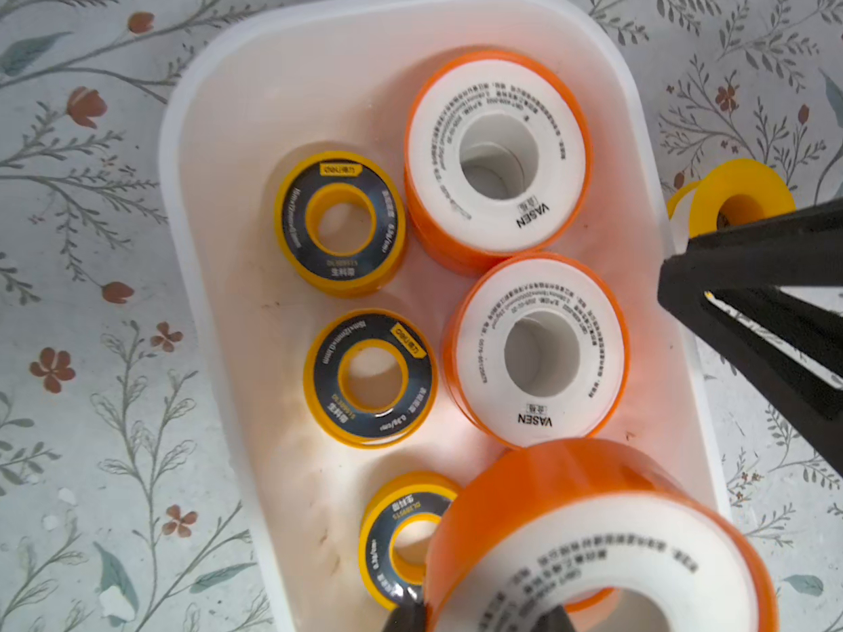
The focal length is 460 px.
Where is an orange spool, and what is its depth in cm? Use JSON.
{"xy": [473, 127], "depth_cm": 17.8}
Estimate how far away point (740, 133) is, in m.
0.25
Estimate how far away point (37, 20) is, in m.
0.19
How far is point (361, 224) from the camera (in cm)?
21.2
